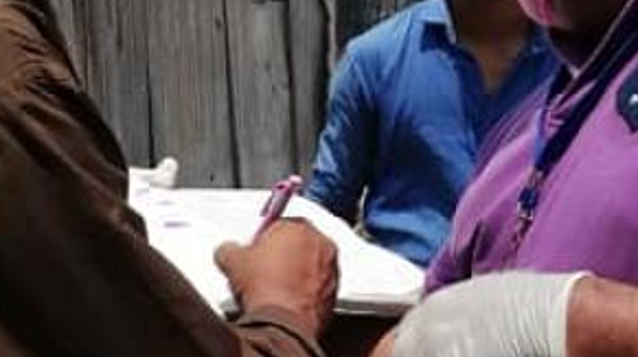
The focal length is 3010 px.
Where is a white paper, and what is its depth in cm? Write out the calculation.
Position in the image: (240, 220)
Endpoints: (130, 206), (422, 288)
Span in pixels = sqrt((422 - 130)^2 + (288 - 206)^2) = 303 px
Real span ≈ 24.1 cm
Distance from the camera = focal length * real span / span in pixels = 3010 * 24.1 / 303 = 239.4 cm
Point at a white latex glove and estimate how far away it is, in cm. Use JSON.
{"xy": [483, 353], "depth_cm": 204.9}
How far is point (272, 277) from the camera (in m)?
2.242
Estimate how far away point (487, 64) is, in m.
4.070
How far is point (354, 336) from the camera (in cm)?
239.5
